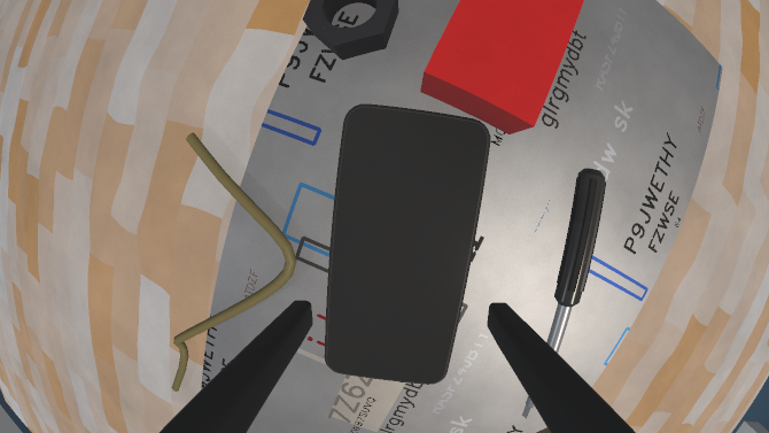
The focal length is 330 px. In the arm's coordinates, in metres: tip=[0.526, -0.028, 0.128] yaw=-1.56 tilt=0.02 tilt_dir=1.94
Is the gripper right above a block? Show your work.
Block: at (511, 31)
Spot straight below the gripper: (401, 280)
Offset right in the picture: about 0.043 m
Offset up in the picture: about 0.113 m
Picture right, in the arm's axes = (cos(yaw), sin(yaw)) = (cos(-1.56), sin(-1.56)) = (0.011, -1.000)
Picture up, in the arm's axes = (-sin(yaw), cos(yaw)) = (1.000, 0.011)
Move = offset right * picture right + offset up * picture up = 0.043 * (0.011, -1.000) + 0.113 * (1.000, 0.011) = (0.113, -0.042) m
New position = tip + move = (0.526, -0.028) + (0.113, -0.042) = (0.639, -0.070) m
Length of the move = sqrt(0.113^2 + (-0.042)^2) = 0.121 m
Lined up (within 0.02 m)? 0.121 >= 0.02, so no
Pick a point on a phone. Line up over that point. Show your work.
Phone: at (402, 240)
Spot straight below the gripper: (401, 280)
Offset right in the picture: about 0.000 m
Offset up in the picture: about 0.019 m
Picture right, in the arm's axes = (cos(yaw), sin(yaw)) = (cos(-1.56), sin(-1.56)) = (0.011, -1.000)
Picture up, in the arm's axes = (-sin(yaw), cos(yaw)) = (1.000, 0.011)
Move = offset right * picture right + offset up * picture up = 0.000 * (0.011, -1.000) + 0.019 * (1.000, 0.011) = (0.019, 0.000) m
New position = tip + move = (0.526, -0.028) + (0.019, 0.000) = (0.545, -0.028) m
Length of the move = sqrt(0.019^2 + 0.000^2) = 0.019 m
Lined up before moving (within 0.02 m)? 0.019 < 0.02, so yes
